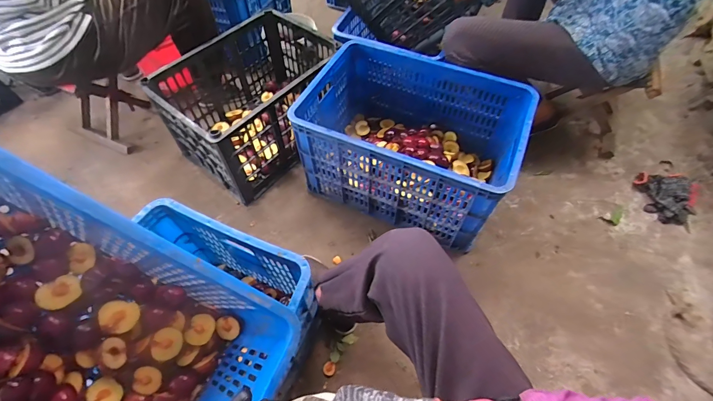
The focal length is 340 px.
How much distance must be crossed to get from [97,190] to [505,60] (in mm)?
1419

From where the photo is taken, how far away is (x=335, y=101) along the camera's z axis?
1009mm

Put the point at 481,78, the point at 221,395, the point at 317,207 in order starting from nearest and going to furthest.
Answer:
the point at 221,395 < the point at 481,78 < the point at 317,207

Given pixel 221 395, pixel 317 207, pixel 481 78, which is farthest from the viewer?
pixel 317 207

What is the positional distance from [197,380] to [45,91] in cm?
137.5

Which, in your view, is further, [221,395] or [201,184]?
[201,184]

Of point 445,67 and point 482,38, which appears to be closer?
point 445,67

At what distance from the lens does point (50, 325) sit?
52.2 cm

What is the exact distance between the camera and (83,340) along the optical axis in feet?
1.778

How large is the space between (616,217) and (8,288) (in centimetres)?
136.1

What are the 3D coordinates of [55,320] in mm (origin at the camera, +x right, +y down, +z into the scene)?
(-471, 187, 527)

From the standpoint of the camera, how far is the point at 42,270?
1.823 feet

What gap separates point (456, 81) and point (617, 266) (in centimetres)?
65.6

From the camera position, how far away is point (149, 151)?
112.6cm

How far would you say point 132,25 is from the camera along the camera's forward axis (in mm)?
926

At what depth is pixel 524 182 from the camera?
1.044m

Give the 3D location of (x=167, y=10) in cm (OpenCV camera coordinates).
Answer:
(-54.2, -54.6, 96.9)

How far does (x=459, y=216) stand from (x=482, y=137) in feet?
1.091

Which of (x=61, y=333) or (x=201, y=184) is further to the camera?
(x=201, y=184)

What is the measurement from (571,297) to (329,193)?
71.2 centimetres

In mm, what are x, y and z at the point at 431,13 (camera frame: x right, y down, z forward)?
(230, -575, 1036)

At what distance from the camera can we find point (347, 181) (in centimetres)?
93.0

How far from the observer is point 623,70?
89.2 centimetres
